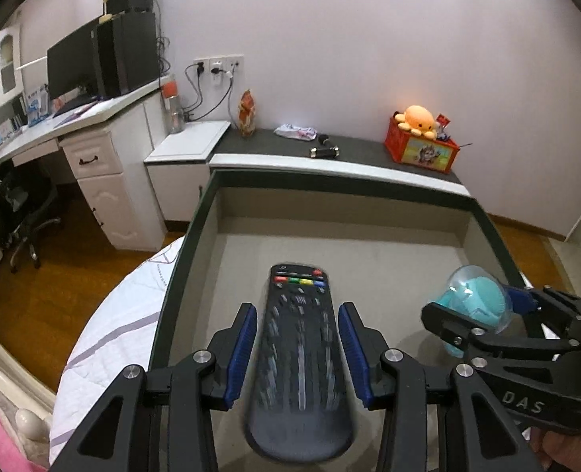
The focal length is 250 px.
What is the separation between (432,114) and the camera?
102.7 centimetres

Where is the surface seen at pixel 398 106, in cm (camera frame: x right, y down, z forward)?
(53.9, -66.3, 103.0)

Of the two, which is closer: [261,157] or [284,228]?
[284,228]

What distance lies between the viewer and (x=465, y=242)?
234 millimetres

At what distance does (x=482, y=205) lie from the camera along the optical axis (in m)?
1.396

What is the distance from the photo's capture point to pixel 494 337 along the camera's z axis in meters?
0.081

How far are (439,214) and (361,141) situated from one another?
1032mm

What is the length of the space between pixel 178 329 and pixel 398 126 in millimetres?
1140

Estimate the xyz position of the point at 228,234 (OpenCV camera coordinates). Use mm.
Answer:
(-59, -2, 229)

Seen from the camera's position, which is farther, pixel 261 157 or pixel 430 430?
pixel 261 157

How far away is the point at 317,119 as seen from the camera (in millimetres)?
1127

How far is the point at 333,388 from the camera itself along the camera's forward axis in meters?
0.113

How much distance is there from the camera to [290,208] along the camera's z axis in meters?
0.233

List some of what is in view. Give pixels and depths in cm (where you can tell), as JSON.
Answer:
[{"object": "clear shell", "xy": [480, 299]}, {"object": "black remote control", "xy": [301, 351], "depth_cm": 13.9}, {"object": "large dark-rimmed box", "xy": [206, 223], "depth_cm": 18.9}, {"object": "monitor", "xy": [70, 72]}]

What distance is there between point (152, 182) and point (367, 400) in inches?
45.32

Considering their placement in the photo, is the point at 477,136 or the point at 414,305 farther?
the point at 477,136

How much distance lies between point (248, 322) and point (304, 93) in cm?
118.1

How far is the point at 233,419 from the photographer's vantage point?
4.78 inches
